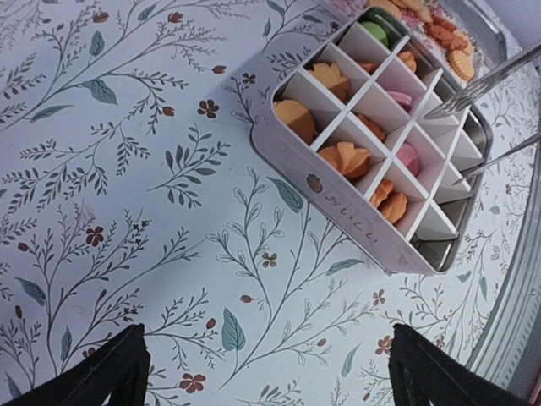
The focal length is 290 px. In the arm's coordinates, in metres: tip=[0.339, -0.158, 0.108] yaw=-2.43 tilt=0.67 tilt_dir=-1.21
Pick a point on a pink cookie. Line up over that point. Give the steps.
Pink cookie: pixel (408, 156)
Where the gripper would land: (230, 298)
Error right in the picture ~ 0.133 m
Error up in the picture ~ 0.104 m
Picture right, in the arm's axes = (cos(yaw), sin(yaw)) = (cos(-2.43), sin(-2.43)) = (-0.757, -0.653)
Picture up, in the arm's axes = (-sin(yaw), cos(yaw)) = (0.653, -0.757)
Move = error right * picture right + error up * picture up = 0.133 * (-0.757, -0.653) + 0.104 * (0.653, -0.757) = (-0.033, -0.166) m
New position = tip + move = (0.339, -0.158) + (-0.033, -0.166) = (0.306, -0.324) m
Length of the move = sqrt((-0.033)**2 + (-0.166)**2) = 0.169 m
Already lined up (within 0.02 m)? 0.169 >= 0.02, so no
